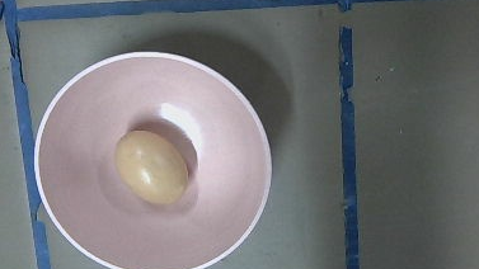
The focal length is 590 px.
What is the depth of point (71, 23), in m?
0.427
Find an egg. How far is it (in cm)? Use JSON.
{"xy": [151, 165], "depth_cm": 40.6}
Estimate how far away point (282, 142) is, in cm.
44.3
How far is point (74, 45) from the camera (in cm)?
43.0
